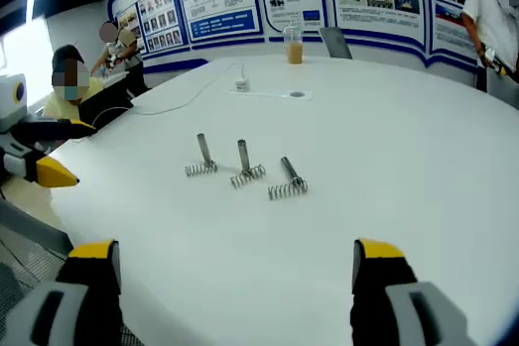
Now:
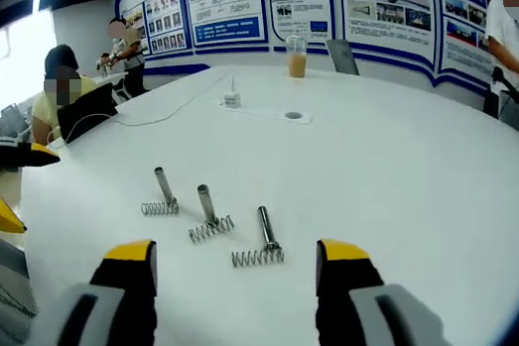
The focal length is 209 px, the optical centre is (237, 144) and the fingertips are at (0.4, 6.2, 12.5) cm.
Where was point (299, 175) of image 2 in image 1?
[309, 137]
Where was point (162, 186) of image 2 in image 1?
[202, 150]
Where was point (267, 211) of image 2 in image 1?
[288, 160]
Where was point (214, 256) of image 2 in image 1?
[253, 194]
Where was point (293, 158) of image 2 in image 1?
[302, 125]
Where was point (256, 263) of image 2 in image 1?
[287, 194]
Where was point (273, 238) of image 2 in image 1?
[297, 176]
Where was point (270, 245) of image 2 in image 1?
[295, 179]
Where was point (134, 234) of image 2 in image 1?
[181, 191]
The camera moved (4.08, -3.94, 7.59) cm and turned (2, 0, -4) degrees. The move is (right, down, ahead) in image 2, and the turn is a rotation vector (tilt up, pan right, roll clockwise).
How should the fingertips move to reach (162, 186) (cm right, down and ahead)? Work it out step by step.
Match in image 1: (202, 150)
Lens distortion: too large to triangulate
Depth by eye ≈ 25.2 cm
Right of the camera ≈ -9.7 cm
Down from the camera ≈ 5.4 cm
From the fingertips = (right, down, depth) − fingertips = (-9.7, 5.4, 25.2) − (0.4, 6.2, 12.5) = (-10.1, -0.8, 12.7) cm
Between the fingers? no
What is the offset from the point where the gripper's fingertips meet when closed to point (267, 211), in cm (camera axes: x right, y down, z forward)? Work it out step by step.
Match in image 1: (288, 160)
Lens distortion: too large to triangulate
Depth by eye ≈ 24.5 cm
Right of the camera ≈ 3.6 cm
Down from the camera ≈ 8.2 cm
From the fingertips = (right, down, depth) − fingertips = (3.6, 8.2, 24.5) − (0.4, 6.2, 12.5) = (3.2, 2.0, 12.0) cm
Between the fingers? no
